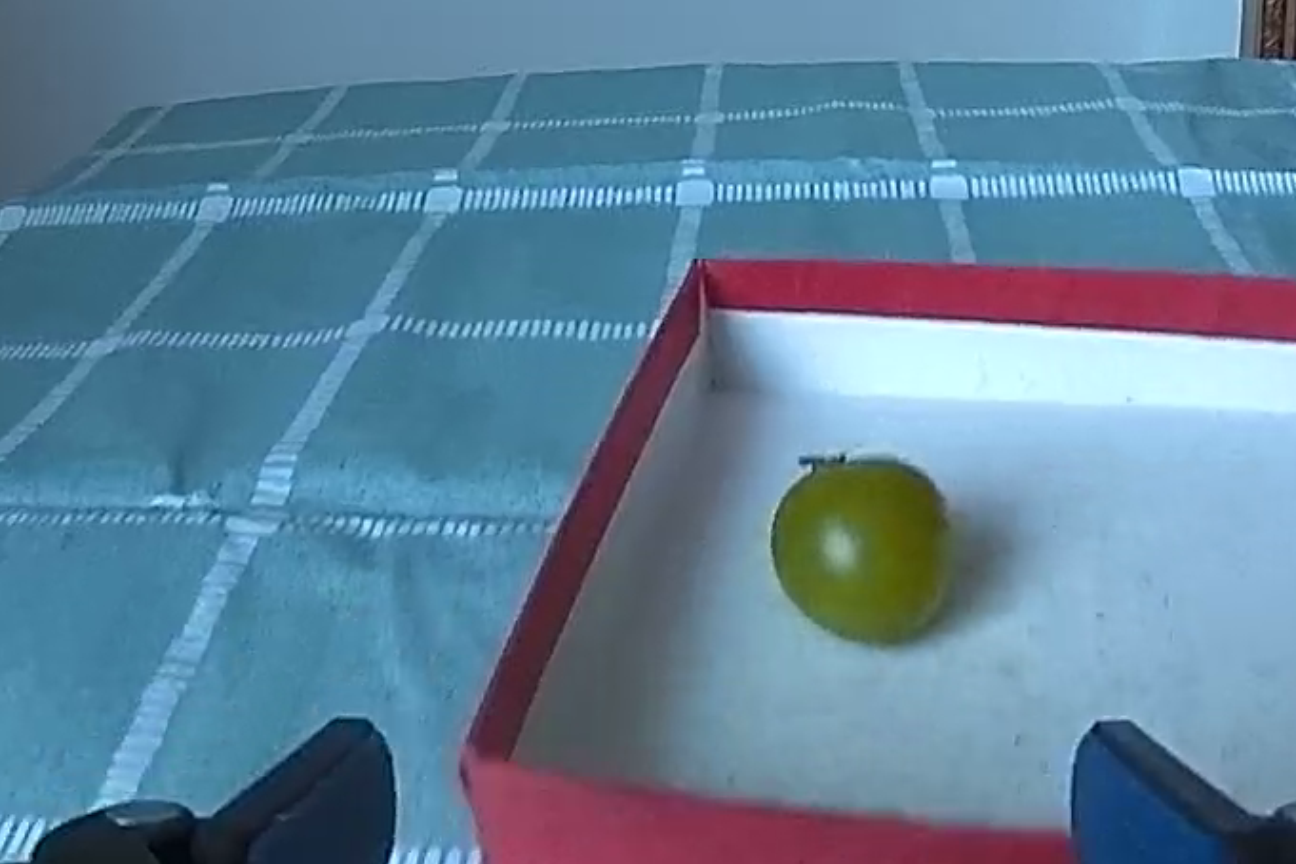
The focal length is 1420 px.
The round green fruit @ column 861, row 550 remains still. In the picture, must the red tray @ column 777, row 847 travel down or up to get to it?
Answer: up
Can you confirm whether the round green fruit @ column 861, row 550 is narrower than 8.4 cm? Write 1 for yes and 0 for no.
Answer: 1
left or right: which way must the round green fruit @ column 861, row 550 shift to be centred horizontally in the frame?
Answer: left
